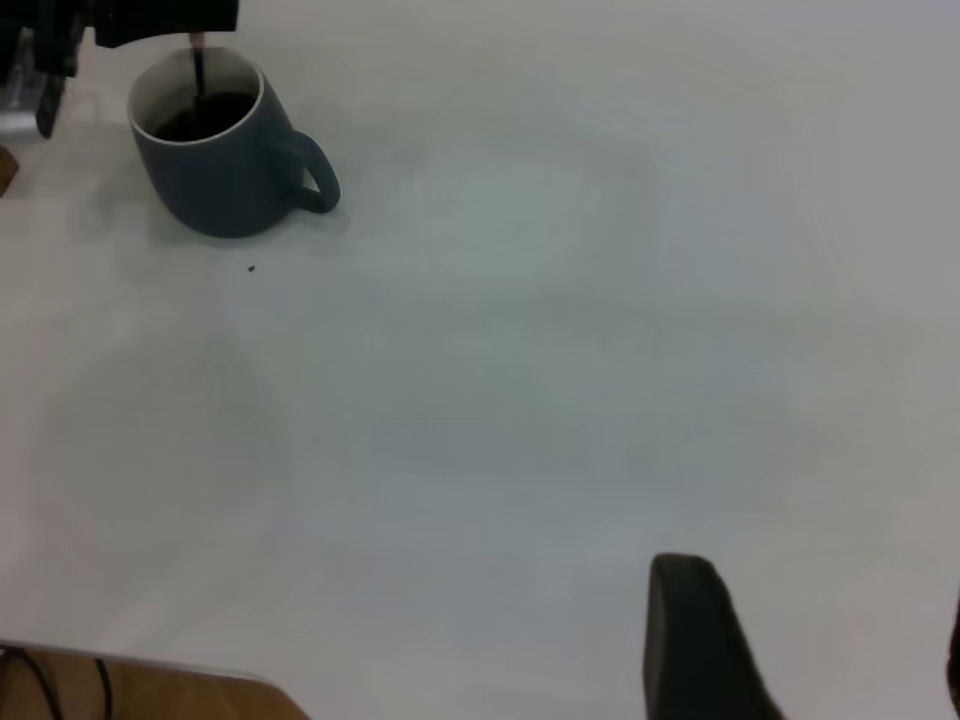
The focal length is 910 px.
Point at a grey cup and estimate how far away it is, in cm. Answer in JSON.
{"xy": [231, 183], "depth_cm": 48.2}
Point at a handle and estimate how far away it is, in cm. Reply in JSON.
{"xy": [297, 146], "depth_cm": 48.4}
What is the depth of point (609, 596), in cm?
42.3
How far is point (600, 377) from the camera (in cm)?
47.7
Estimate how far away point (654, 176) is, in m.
0.539
